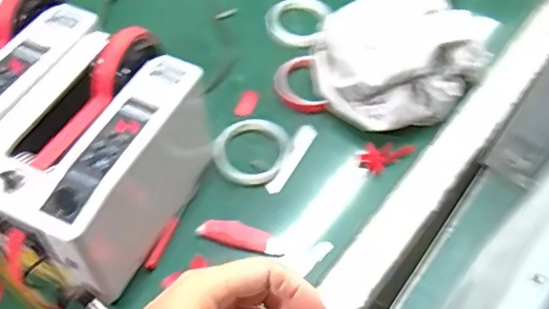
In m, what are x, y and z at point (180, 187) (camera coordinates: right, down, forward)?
(-0.104, 0.037, 0.607)

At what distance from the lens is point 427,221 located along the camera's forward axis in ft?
1.99

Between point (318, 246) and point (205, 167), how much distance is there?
164 mm

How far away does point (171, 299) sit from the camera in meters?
0.26

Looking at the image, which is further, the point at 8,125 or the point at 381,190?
the point at 381,190

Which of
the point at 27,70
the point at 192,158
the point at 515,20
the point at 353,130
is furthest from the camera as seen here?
the point at 515,20

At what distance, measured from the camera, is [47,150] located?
50.5 centimetres

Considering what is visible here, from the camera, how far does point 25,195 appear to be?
46.5 centimetres

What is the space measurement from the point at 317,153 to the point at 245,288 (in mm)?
411

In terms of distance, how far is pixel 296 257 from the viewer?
0.60 metres

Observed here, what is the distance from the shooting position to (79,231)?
1.463 ft

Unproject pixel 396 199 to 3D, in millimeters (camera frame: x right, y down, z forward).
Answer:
(140, 52, 621)

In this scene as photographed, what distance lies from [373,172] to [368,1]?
0.22 metres

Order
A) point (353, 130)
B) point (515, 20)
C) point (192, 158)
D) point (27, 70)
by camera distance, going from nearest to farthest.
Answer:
point (27, 70), point (192, 158), point (353, 130), point (515, 20)

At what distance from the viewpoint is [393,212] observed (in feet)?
2.00

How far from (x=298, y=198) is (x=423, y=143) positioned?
0.565 ft

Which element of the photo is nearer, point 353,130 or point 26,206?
point 26,206

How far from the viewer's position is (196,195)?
0.63 metres

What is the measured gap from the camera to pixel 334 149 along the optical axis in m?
0.67

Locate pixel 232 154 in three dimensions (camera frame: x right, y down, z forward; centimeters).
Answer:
(-5.0, 0.0, 65.3)

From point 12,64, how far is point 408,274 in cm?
46.2

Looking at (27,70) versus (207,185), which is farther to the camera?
(207,185)

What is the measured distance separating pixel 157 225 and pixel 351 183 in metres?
0.23
